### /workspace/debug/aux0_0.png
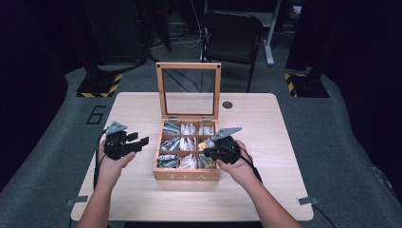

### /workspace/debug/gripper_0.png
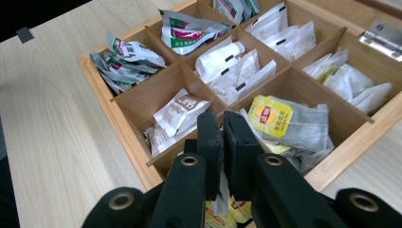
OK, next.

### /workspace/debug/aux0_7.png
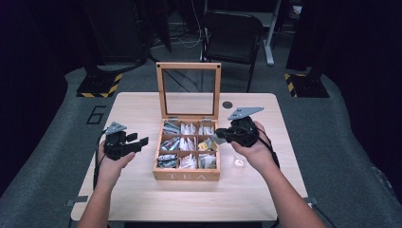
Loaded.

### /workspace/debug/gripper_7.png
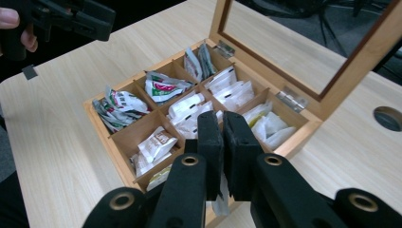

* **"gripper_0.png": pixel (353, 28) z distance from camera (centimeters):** 18.7
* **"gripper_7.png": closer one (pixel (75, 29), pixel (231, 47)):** pixel (75, 29)
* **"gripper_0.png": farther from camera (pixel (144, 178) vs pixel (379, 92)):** pixel (379, 92)
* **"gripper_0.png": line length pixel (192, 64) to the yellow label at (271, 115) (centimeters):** 8.8
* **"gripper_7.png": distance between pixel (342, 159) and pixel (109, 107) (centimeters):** 34.8
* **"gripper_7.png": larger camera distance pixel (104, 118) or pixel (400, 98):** pixel (400, 98)
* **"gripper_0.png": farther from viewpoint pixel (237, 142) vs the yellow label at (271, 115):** yellow label at (271, 115)
